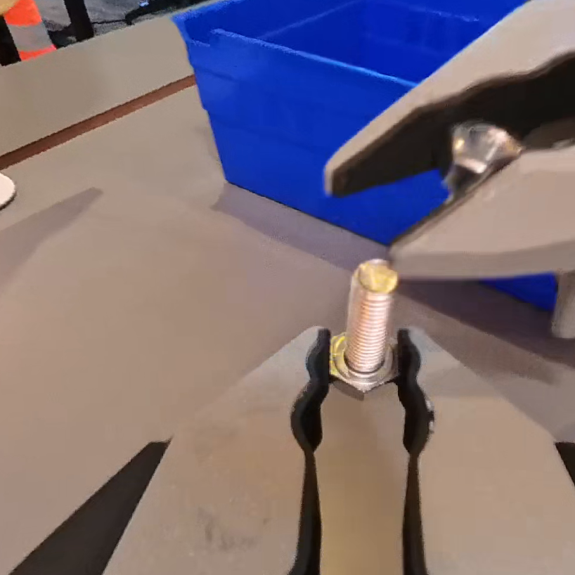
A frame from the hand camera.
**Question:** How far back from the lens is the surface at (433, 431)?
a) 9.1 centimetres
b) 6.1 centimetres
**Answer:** a

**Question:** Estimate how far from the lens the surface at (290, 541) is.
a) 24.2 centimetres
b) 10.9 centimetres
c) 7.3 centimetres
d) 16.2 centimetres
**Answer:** c

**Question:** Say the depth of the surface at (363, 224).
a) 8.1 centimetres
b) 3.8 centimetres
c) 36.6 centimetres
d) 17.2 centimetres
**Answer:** c

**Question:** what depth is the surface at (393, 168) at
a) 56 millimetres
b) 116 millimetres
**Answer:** b

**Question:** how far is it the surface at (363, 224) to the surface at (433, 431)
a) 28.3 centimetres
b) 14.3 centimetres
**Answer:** a

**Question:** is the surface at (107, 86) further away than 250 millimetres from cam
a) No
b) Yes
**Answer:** b

